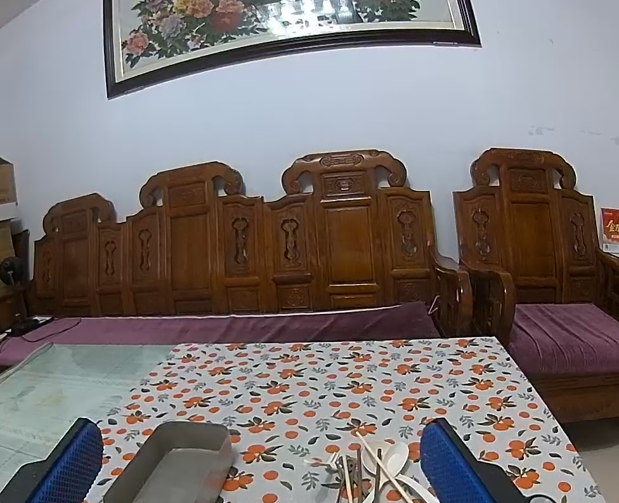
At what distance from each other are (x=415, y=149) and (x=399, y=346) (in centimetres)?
99.1

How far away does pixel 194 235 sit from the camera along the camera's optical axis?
5.673 feet

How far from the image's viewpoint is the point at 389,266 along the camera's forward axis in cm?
157.6

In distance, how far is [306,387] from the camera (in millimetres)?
739

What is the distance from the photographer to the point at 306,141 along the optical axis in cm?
166.7

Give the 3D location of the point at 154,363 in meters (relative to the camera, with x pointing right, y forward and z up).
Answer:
(-0.391, 0.902, -0.276)

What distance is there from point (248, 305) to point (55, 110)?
5.321ft

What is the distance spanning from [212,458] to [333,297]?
1110 millimetres

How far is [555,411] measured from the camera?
921mm

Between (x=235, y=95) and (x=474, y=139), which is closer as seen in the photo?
(x=474, y=139)

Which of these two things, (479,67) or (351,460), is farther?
(479,67)

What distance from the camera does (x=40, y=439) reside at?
21.75 inches

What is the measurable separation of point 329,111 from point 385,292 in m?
0.805

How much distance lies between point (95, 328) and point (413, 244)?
1.451 meters

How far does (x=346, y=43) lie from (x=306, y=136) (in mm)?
480

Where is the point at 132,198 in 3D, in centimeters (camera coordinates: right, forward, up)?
(-88.0, 182.2, 29.3)

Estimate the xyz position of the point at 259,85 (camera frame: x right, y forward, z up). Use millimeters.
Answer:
(-207, 1663, 762)

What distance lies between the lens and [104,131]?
70.76 inches

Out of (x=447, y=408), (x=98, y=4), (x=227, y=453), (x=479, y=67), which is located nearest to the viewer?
(x=227, y=453)

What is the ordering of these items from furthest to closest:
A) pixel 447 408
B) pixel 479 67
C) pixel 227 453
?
pixel 479 67
pixel 447 408
pixel 227 453

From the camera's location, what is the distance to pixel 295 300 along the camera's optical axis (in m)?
1.619

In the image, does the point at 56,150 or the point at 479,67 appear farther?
the point at 56,150

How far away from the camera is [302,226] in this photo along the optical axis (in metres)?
1.654
